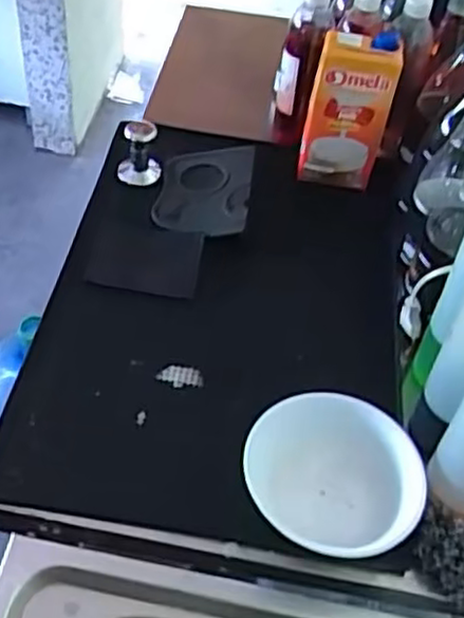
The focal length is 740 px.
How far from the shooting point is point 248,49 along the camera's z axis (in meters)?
1.41

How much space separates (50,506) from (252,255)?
0.37 metres

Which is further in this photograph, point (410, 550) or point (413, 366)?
point (413, 366)

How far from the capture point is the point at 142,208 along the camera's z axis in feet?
3.15

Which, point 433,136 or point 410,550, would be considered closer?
point 410,550

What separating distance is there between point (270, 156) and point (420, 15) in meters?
0.26

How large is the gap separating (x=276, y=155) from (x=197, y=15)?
0.48 meters

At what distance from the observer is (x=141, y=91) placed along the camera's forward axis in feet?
8.67

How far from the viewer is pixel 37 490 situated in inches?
27.42

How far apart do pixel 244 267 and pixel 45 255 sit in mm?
1225

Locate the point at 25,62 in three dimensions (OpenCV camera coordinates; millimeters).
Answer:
(-615, -735, 2155)

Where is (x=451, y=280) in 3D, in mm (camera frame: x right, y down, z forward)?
(221, -29, 759)

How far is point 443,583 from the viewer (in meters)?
0.67

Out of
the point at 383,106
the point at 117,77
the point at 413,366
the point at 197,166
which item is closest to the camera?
the point at 413,366

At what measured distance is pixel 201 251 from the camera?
896mm

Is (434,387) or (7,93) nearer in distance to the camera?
(434,387)

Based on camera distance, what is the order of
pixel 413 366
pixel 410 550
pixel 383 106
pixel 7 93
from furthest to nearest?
pixel 7 93 → pixel 383 106 → pixel 413 366 → pixel 410 550

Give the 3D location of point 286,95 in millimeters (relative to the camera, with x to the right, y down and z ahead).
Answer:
(77, -300, 1035)

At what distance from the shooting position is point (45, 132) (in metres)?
2.33

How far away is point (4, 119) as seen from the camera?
2.41 meters

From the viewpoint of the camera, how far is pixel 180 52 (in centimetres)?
144.3

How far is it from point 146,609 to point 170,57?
3.590 ft

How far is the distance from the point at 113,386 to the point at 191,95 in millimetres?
944
